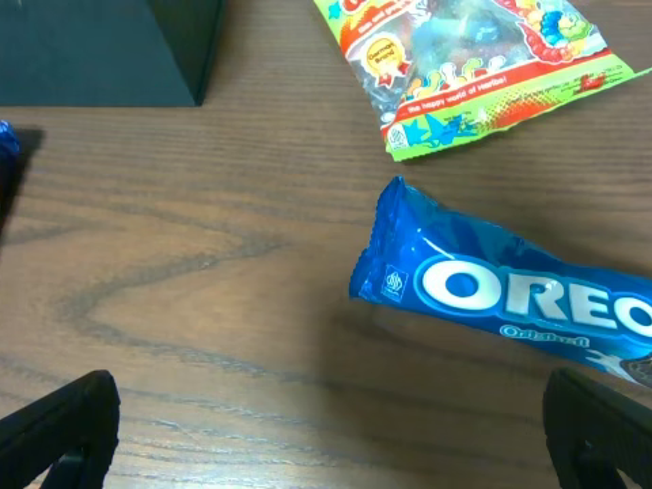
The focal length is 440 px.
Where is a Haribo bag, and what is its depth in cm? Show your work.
Position in the image: (466, 65)
Edges: (359, 80), (629, 80)
Span in pixels = 629 − 359 = 270 px
Real span ≈ 14.1 cm
Distance from the camera = focal length × real span / span in pixels = 440 × 14.1 / 270 = 23.0 cm
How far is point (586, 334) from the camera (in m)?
0.161
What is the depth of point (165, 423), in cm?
19.3
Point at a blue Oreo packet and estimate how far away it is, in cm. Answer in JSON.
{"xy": [447, 269], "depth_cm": 17.3}
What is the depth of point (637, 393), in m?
0.186
